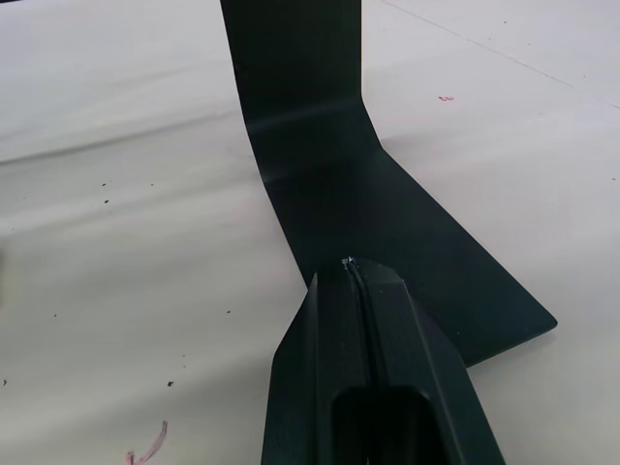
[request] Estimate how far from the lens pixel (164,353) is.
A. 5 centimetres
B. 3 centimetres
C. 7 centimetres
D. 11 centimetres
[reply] D
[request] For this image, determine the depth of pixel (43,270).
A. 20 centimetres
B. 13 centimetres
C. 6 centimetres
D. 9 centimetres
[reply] B
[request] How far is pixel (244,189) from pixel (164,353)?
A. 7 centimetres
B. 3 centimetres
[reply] A
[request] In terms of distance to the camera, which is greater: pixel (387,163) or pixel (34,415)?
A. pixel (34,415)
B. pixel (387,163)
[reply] B
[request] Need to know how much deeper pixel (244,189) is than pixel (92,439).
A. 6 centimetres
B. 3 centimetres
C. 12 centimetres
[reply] A
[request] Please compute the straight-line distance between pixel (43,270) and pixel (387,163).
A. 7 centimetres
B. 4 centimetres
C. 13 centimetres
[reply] C
